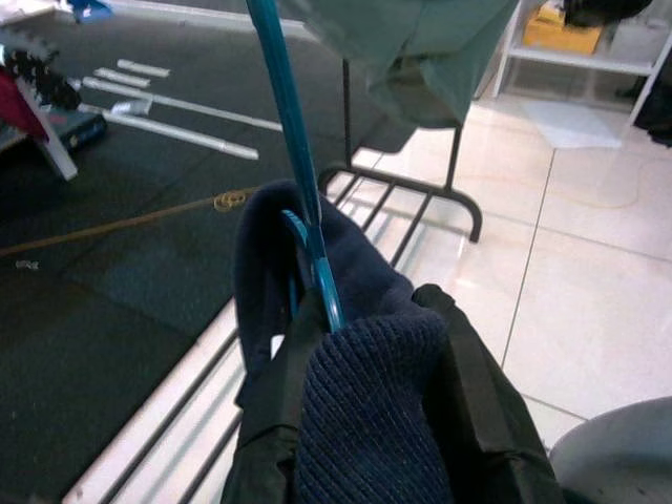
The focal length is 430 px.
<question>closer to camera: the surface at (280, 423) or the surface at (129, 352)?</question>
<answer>The surface at (280, 423)</answer>
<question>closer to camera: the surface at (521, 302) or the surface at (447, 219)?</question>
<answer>The surface at (521, 302)</answer>
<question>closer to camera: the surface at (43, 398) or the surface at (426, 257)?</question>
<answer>The surface at (43, 398)</answer>
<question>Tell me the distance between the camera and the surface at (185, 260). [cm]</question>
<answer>Approximately 102.2cm</answer>
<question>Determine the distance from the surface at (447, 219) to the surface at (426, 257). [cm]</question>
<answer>Approximately 17.3cm</answer>
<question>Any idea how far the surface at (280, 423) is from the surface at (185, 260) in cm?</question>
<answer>Approximately 102.7cm</answer>
